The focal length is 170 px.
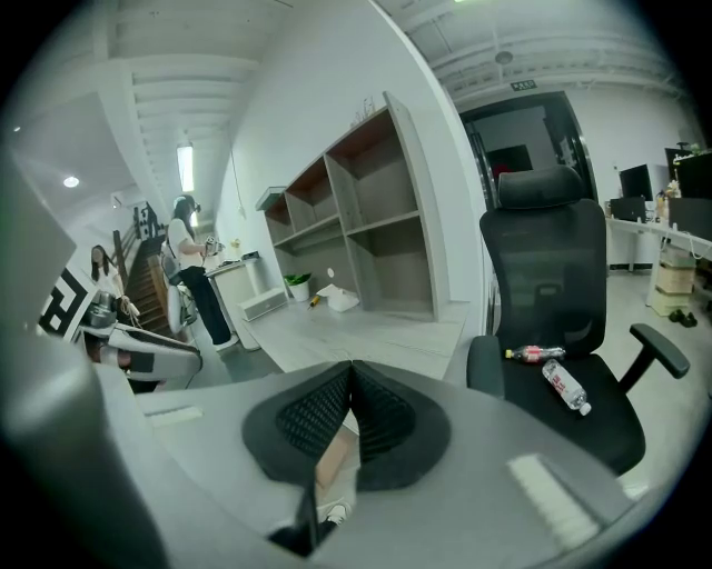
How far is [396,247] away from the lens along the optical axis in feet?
1.806

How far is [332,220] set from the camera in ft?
1.844

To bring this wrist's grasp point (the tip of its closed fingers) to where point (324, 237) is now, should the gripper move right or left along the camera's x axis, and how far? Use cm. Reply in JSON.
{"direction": "left", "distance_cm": 12.7}

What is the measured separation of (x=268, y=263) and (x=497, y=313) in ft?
5.720

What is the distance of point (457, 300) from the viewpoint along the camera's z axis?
46.2 cm

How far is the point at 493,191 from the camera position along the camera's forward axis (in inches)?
86.54

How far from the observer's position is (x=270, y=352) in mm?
436

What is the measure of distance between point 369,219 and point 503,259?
20.20 inches

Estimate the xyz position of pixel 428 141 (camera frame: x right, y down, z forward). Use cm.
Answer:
(20.7, -37.2, 36.1)

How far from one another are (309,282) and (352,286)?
354mm

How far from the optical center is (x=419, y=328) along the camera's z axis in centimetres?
39.3

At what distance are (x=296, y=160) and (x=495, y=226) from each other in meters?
0.934

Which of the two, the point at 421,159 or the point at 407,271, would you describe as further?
the point at 407,271

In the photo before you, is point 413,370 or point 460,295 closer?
point 413,370

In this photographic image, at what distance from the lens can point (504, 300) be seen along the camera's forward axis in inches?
19.16

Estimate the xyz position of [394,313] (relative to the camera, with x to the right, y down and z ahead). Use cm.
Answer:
(12.7, 10.9, 50.1)

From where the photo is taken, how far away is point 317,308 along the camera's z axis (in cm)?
72.0

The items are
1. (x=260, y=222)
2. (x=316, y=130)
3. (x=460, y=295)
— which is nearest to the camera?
(x=460, y=295)

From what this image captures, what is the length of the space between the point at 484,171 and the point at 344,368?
345.5 cm

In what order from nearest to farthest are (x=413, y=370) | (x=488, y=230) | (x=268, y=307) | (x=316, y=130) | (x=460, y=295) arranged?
(x=413, y=370)
(x=460, y=295)
(x=488, y=230)
(x=316, y=130)
(x=268, y=307)

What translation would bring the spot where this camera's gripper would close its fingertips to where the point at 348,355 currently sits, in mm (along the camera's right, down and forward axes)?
(-2, 122, 257)

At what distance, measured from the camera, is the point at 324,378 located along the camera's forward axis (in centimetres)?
8.4

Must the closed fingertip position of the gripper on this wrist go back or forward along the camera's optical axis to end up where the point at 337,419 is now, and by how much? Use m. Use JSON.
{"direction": "back", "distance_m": 0.020}

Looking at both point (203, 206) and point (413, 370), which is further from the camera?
point (203, 206)

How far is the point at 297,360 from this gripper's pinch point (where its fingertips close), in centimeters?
33.9

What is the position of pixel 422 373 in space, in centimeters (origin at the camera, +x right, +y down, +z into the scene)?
(12.0, 16.7, 25.8)

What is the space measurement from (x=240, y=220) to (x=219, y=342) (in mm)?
1326
